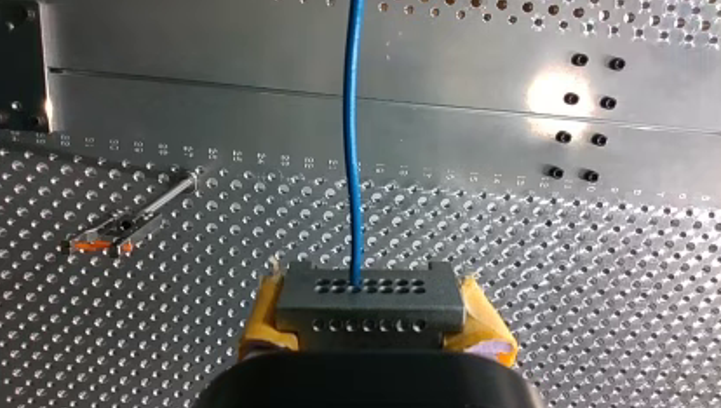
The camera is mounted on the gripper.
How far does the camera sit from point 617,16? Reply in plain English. It's roughly 40.9 centimetres from the lens.
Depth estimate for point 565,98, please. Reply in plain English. I'd say 42.5 centimetres.
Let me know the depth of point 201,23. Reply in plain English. I'd estimate 41.0 centimetres.
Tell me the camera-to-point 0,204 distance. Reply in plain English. Looks like 44.9 centimetres.
